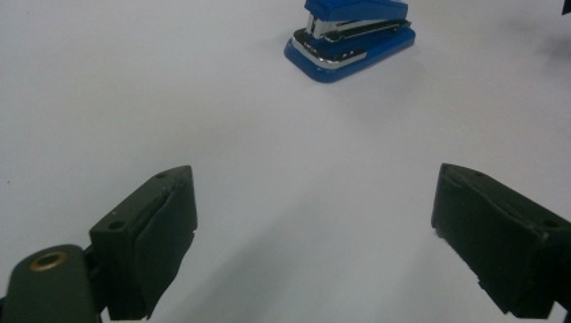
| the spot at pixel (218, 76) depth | 220 millimetres |
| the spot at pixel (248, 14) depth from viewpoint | 284 millimetres |
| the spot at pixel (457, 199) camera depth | 82 millimetres |
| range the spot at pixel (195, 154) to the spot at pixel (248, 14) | 179 millimetres |
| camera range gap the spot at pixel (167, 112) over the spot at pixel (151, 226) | 122 millimetres |
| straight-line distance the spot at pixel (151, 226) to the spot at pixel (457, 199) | 82 millimetres |
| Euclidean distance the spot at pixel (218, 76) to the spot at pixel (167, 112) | 51 millimetres |
